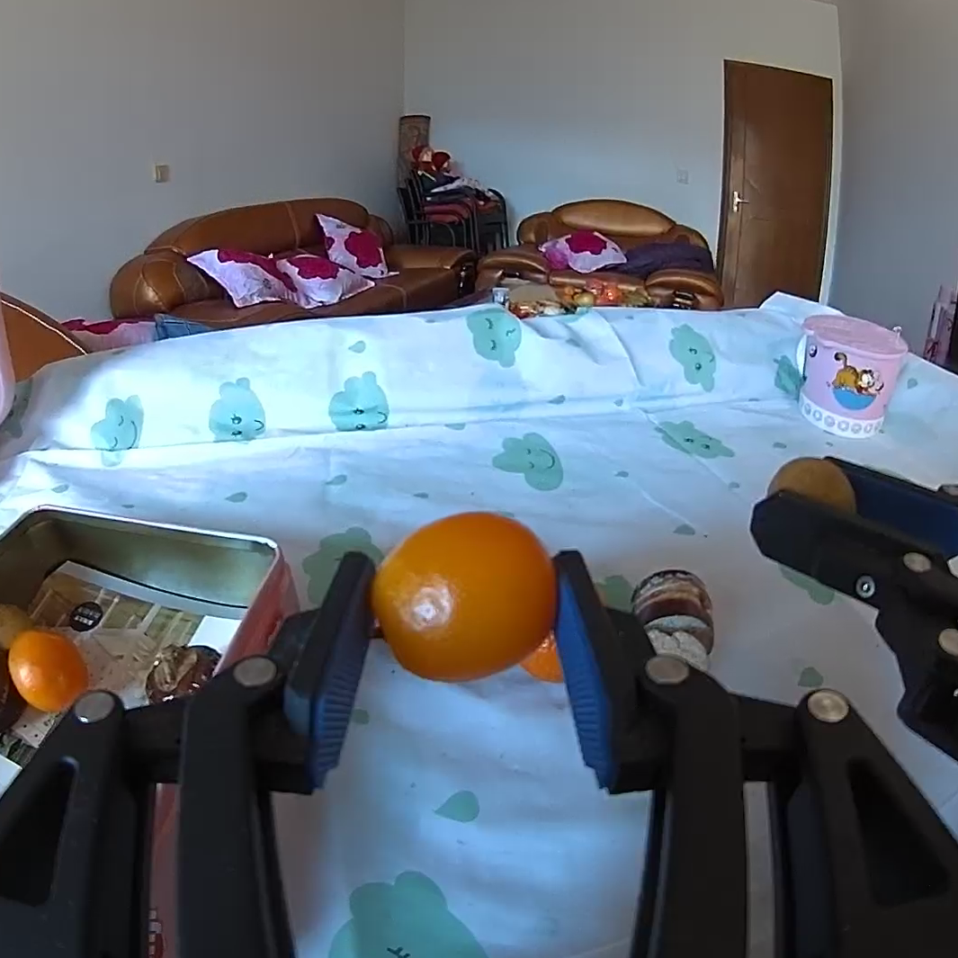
> What gripper opening do I need for the small orange at pixel 464,597 in cm? No need to be exact.
~4 centimeters
> how far the small orange at pixel 464,597 from the pink cartoon cup at pixel 848,358
I need it in cm. No need to be exact.
~42 centimeters
> The pink cartoon cup or the small orange at pixel 464,597: which one is nearer the camera?
the small orange
